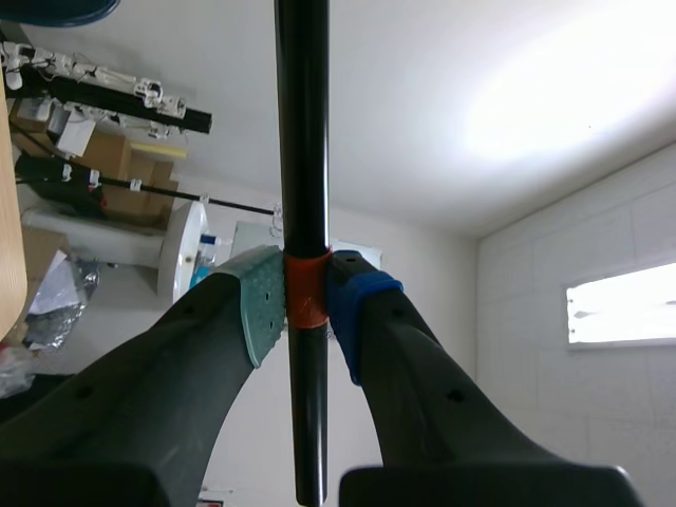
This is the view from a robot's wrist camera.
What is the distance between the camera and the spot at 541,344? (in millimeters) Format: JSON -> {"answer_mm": 2216}
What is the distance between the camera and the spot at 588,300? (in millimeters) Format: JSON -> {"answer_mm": 1970}
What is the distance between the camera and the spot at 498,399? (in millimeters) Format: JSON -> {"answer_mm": 2459}
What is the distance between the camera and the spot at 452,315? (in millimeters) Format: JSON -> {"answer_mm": 2825}
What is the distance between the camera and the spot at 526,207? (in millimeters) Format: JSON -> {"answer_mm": 2422}
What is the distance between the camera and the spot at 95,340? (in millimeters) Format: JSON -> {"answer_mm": 2154}
